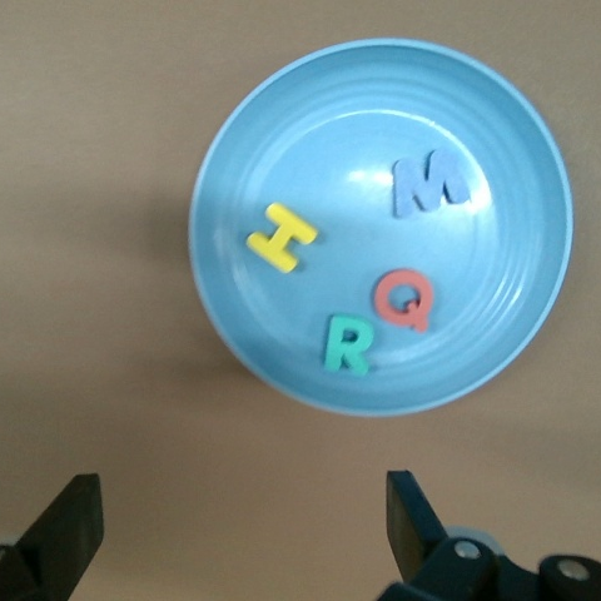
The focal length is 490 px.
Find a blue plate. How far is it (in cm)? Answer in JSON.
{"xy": [380, 227], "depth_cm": 27.2}
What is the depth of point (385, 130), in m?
0.261
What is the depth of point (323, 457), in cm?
31.2
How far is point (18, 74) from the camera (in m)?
0.290
